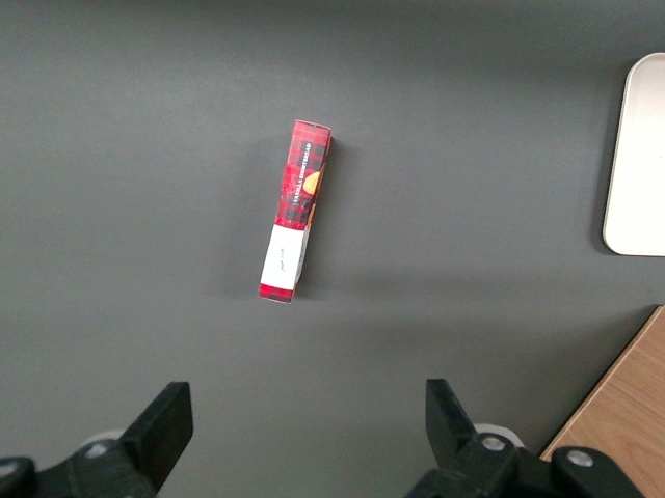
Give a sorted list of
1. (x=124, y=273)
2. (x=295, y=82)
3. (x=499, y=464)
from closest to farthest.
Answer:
(x=499, y=464), (x=295, y=82), (x=124, y=273)

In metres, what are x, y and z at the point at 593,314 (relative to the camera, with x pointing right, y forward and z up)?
(0.370, 0.573, -0.087)

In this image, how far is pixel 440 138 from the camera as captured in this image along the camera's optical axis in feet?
1.703

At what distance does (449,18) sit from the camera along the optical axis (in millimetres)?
491

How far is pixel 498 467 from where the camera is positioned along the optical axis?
0.291ft

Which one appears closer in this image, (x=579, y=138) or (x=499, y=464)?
(x=499, y=464)

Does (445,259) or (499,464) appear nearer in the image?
(499,464)

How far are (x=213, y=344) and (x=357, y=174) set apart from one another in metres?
0.314

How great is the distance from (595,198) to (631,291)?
148 mm

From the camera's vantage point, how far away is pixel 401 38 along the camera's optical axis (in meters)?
0.495

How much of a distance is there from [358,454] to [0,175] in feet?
1.950

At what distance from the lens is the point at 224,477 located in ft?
2.055

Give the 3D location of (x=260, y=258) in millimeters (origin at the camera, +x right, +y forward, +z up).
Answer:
(-106, 566, -6)

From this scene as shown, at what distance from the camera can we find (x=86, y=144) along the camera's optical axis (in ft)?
1.688

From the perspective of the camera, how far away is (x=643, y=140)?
52.4 cm

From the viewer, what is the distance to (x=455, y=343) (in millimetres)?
581

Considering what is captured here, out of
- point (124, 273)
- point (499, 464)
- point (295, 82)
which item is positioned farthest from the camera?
point (124, 273)

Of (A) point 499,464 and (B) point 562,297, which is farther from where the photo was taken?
(B) point 562,297

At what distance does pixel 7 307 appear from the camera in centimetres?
54.9

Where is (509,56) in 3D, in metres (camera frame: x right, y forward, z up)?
(0.218, 0.501, 0.248)

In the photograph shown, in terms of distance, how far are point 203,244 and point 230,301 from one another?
8.7cm

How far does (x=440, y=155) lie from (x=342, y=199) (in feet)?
0.458

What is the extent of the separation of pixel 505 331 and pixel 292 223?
34.9 centimetres
